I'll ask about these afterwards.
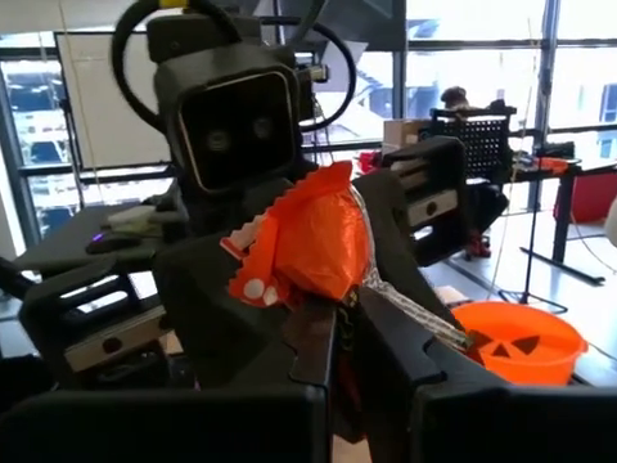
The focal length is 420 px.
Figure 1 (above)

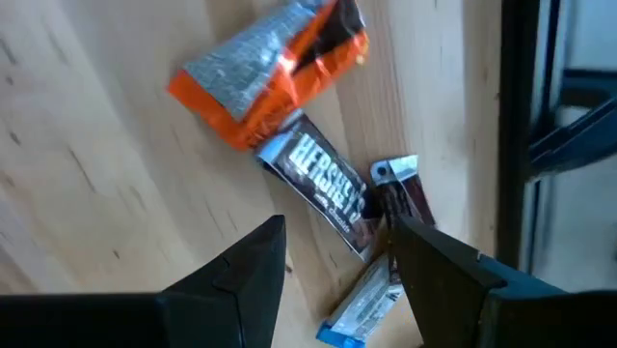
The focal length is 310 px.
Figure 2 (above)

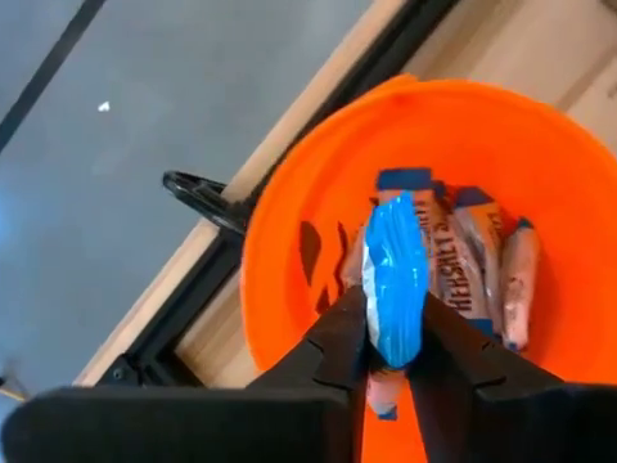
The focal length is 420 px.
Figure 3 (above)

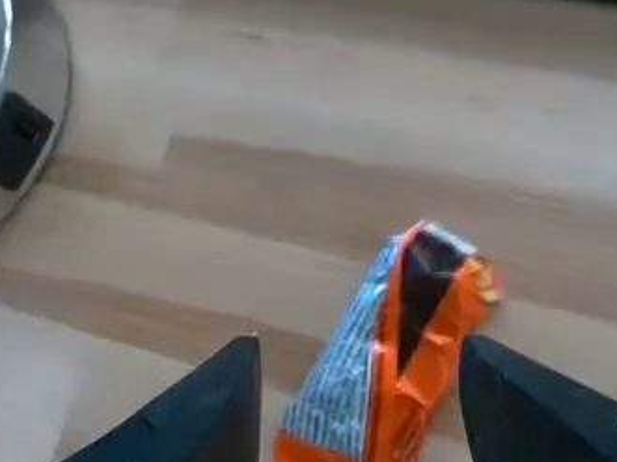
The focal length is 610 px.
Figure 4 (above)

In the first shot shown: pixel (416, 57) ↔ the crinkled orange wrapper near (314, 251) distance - 13 ft
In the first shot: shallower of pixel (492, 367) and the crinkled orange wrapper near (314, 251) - the crinkled orange wrapper near (314, 251)
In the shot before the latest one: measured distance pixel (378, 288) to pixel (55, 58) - 6 ft
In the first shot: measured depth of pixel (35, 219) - 10 ft
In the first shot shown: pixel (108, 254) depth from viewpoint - 3 ft
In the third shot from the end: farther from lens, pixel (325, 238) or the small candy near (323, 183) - pixel (325, 238)
